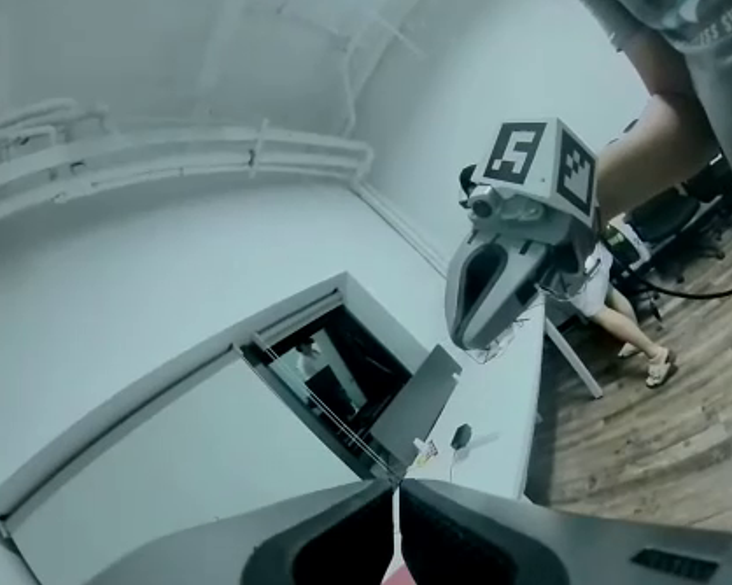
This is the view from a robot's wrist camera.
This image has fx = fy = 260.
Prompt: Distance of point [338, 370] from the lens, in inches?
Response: 80.3 in.

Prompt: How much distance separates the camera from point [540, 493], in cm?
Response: Maybe 98.0 cm.

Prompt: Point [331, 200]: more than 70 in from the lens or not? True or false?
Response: True

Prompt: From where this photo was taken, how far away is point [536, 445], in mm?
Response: The depth is 1319 mm.

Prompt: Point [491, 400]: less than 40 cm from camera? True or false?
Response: False

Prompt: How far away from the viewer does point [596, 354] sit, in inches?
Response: About 60.9 in.

